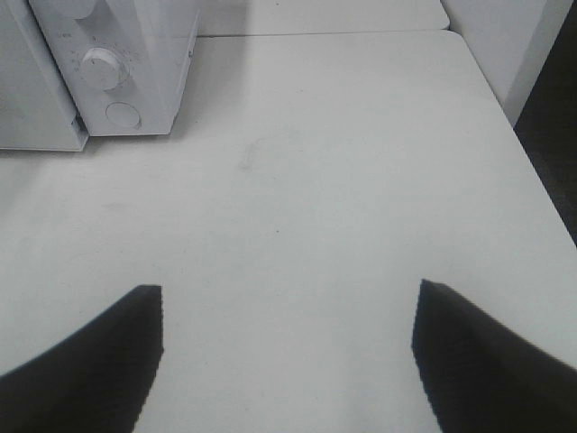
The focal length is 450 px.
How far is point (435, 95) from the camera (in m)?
0.589
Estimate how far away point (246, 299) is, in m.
0.392
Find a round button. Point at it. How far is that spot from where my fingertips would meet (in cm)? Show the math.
Where the fingertips would meet: at (289, 315), depth ≈ 12.0 cm
Round button: at (103, 69), depth ≈ 43.7 cm
Forward = object depth - fingertip depth = 43.7 - 12.0 = 31.7 cm
Right of the fingertips ≈ -17.9 cm
Down from the fingertips ≈ -15.5 cm
Distance = √(forward² + right² + down²) = √(31.7² + (-17.9)² + (-15.5)²) = 39.6 cm
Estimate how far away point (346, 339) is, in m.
0.365
